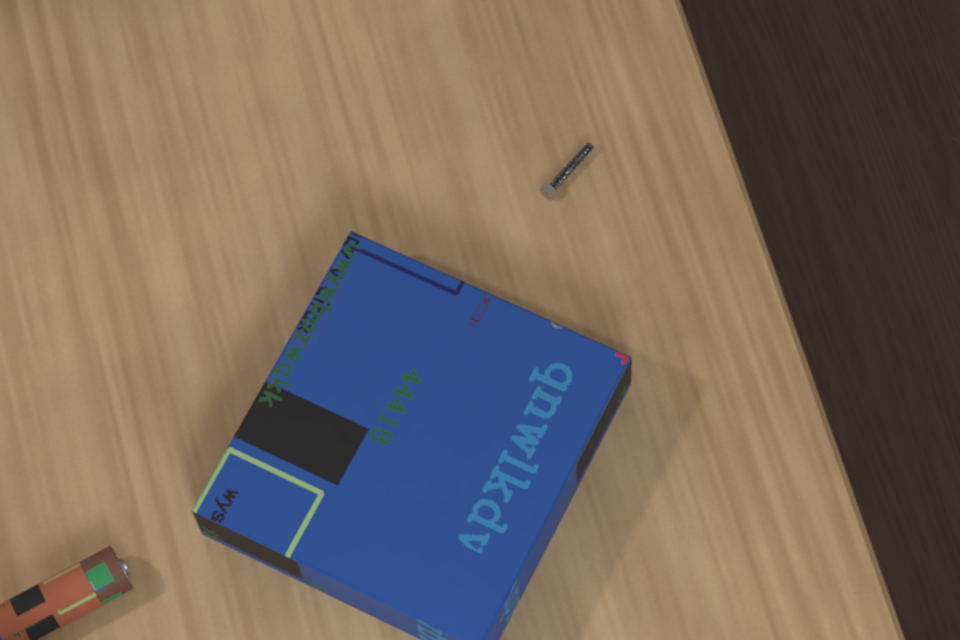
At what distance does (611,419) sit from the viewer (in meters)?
0.784

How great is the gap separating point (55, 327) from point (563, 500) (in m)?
0.167

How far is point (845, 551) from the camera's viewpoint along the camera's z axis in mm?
769

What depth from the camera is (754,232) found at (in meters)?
0.809

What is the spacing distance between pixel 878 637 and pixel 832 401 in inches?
29.45

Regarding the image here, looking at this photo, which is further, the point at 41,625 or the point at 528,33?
the point at 528,33

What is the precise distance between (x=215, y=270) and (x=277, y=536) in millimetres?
99

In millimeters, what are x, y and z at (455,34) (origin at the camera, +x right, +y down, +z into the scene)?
(-8, -90, 840)

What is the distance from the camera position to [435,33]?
840mm

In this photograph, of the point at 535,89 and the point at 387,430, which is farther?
the point at 535,89

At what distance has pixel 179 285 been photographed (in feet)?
2.660

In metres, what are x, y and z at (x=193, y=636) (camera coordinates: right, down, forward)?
(-0.083, 0.092, 0.768)

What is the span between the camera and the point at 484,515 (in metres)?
0.753

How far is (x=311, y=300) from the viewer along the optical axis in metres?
0.782

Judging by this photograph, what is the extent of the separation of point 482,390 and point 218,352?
0.087m

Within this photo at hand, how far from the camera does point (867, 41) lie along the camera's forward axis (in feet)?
5.209
